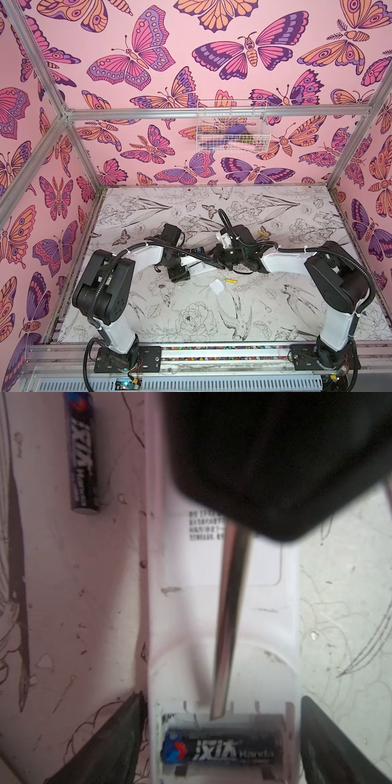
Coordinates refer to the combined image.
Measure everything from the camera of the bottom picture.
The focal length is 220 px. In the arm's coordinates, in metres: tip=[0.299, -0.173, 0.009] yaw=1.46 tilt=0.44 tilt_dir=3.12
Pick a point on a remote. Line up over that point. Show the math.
Remote: pixel (271, 612)
Going straight down, the gripper lands at: (217, 711)
Offset right in the picture: about 0.020 m
Offset up in the picture: about 0.041 m
Picture right, in the arm's axes = (cos(yaw), sin(yaw)) = (cos(1.46), sin(1.46)) = (0.111, 0.994)
Picture up, in the arm's axes = (-sin(yaw), cos(yaw)) = (-0.994, 0.111)
Move = offset right * picture right + offset up * picture up = 0.020 * (0.111, 0.994) + 0.041 * (-0.994, 0.111) = (-0.039, 0.024) m
Target = tip + move = (0.299, -0.173) + (-0.039, 0.024) = (0.260, -0.149) m
Distance to move = sqrt((-0.039)^2 + 0.024^2) = 0.046 m
Already lined up (within 0.02 m)? 0.046 >= 0.02, so no
